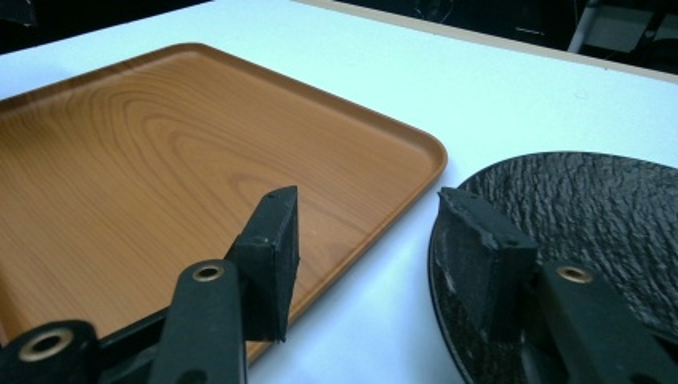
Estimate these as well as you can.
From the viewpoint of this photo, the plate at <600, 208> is 8.1in away.
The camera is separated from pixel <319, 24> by 19.6in.
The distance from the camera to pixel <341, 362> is 6.2in.
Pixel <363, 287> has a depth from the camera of 7.3in.
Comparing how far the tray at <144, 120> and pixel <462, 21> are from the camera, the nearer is the tray at <144, 120>.
